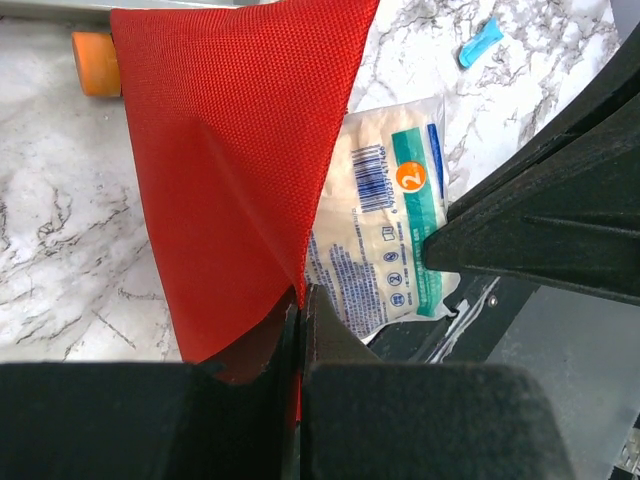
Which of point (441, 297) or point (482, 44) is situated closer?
point (441, 297)

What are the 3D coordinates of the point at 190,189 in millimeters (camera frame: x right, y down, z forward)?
(-51, -21, 151)

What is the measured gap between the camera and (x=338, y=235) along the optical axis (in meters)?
0.141

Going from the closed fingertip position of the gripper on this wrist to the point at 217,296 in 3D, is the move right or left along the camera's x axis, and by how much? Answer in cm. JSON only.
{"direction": "left", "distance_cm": 3.7}

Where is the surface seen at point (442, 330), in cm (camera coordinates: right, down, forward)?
(11.3, 8.1, 37.3)

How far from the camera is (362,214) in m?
0.137

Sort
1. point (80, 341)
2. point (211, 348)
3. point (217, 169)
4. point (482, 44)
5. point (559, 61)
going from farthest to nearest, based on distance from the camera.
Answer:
point (559, 61), point (482, 44), point (80, 341), point (211, 348), point (217, 169)

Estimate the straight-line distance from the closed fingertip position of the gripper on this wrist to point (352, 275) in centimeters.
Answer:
1.9

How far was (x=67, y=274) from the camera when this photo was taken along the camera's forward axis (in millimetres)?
207

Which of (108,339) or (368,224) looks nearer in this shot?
(368,224)

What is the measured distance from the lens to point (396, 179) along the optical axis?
0.133 m

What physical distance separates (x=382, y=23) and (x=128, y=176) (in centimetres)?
23.2

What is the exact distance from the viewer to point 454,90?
1.201 ft

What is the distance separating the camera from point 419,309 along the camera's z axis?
0.499 feet

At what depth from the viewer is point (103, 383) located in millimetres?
32

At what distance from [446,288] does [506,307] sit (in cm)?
31.9

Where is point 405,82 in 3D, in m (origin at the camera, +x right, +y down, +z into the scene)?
(0.070, -0.138, 0.332)

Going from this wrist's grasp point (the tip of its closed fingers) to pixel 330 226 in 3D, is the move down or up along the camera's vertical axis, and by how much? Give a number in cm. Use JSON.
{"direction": "up", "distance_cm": 2.5}

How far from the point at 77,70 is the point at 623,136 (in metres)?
0.226

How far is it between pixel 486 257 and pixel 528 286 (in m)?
0.365

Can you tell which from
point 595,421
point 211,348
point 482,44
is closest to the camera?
point 211,348

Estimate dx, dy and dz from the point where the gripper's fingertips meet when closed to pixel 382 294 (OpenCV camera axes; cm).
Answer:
(3.0, 0.0, 0.1)

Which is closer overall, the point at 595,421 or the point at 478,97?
the point at 478,97

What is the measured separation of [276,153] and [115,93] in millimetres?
126

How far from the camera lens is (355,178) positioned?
13.6cm

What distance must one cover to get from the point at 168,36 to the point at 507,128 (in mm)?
377

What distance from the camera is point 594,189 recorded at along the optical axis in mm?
112
